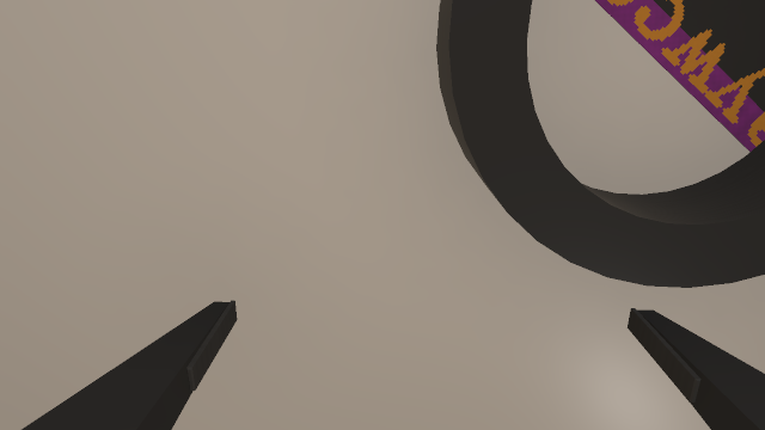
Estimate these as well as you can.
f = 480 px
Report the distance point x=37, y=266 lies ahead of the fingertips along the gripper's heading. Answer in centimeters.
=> 0.7 centimeters
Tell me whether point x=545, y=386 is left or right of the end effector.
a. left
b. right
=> b
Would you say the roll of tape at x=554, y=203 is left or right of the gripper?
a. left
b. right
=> b
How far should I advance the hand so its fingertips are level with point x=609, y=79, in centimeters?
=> 1.0 centimeters
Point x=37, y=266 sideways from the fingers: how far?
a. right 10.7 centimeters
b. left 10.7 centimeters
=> b
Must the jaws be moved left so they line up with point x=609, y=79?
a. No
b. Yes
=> a
